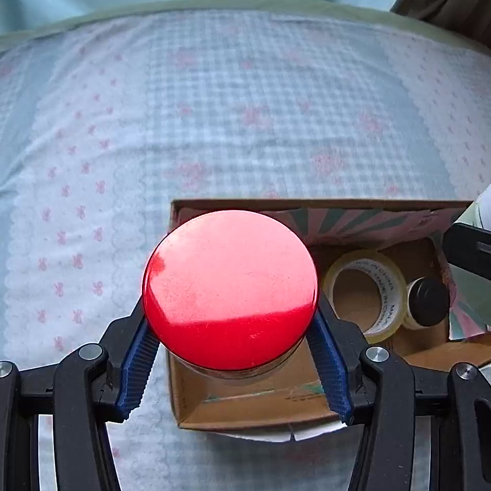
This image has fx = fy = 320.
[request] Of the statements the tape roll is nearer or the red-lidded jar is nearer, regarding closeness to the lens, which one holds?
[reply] the red-lidded jar is nearer
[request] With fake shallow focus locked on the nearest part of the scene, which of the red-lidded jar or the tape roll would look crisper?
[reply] the red-lidded jar
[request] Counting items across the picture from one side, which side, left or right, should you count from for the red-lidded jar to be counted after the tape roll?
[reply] right
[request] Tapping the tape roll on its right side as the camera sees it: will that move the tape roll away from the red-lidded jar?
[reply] no
